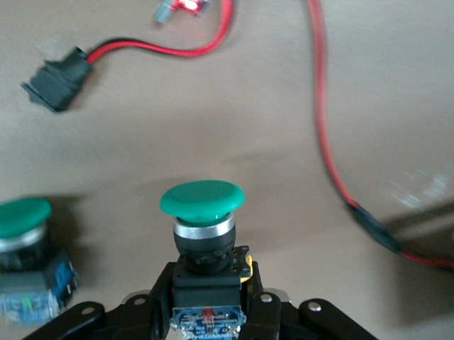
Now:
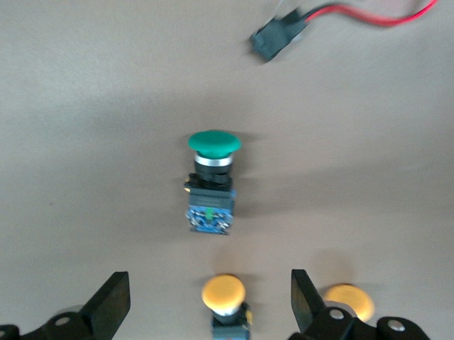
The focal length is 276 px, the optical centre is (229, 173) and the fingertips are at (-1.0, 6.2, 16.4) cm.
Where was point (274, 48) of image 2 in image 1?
[55, 97]
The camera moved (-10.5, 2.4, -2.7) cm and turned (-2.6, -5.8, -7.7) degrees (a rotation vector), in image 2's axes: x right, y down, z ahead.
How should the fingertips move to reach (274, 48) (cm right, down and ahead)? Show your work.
Same point in image 1: (55, 97)
Lens distortion: small
Without the rotation = (55, 97) rotated by (2.6, 5.8, 7.7) degrees = (101, 68)
Disparity in x = 101 − 274 = -173 px
Pixels from centre = 101 − 229 = -128 px
Depth = (focal length × move right − pixels from centre × move ahead) ÷ disparity = (276 × (-10.5) − (-128) × (-2.7)) ÷ (-173) = (-2898 − 345.6) ÷ (-173) = -3243.6 ÷ (-173) = 18.7 cm
Right of the camera = (x − centre x) × depth ÷ focal length = (274 − 229) × 18.7 ÷ 276 = 3.0 cm
Down from the camera = (y − centre y) × depth ÷ focal length = (48 − 173) × 18.7 ÷ 276 = -8.5 cm
From the fingertips = (right, down, depth) − fingertips = (3.0, -8.5, 18.7) − (-1.0, 6.2, 16.4) = (4.0, -14.7, 2.3) cm
Is that point where the fingertips would close? no
